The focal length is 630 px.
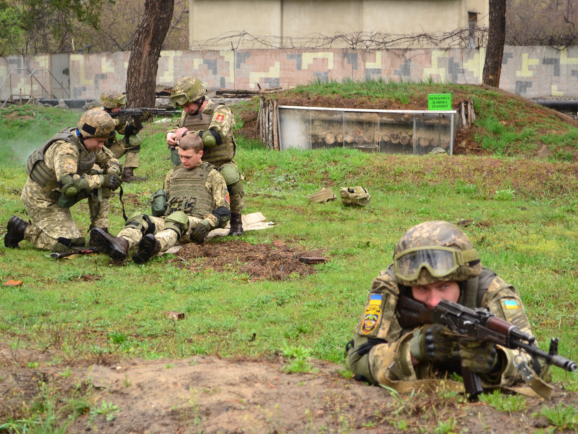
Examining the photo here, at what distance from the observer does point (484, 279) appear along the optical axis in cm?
348

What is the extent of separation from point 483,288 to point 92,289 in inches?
170

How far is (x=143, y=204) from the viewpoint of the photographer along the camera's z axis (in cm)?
1110

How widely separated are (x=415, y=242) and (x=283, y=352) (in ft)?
4.86

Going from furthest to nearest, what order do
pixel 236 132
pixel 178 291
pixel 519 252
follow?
pixel 236 132 > pixel 519 252 > pixel 178 291

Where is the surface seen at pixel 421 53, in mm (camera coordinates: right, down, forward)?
(4816, -5939, 23217)

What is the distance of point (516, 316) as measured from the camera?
132 inches

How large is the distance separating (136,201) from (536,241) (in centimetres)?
669

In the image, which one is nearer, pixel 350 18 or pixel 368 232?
pixel 368 232

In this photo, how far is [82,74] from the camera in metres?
25.6

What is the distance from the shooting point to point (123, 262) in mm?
7437

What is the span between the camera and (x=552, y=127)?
53.4ft

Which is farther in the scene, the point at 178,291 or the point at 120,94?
the point at 120,94

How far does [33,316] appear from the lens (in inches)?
220

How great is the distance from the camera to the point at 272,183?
43.0 feet

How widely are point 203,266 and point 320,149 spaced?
26.4ft

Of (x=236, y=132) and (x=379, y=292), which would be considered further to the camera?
(x=236, y=132)

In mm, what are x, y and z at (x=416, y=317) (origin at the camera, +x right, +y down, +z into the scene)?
(682, 540, 3418)

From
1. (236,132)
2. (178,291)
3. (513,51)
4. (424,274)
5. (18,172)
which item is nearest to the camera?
(424,274)

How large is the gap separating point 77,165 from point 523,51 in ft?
65.1

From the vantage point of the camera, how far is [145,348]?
15.2 feet

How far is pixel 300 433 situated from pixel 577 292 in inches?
166

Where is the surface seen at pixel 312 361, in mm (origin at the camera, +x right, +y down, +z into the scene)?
(159, 987, 4344)
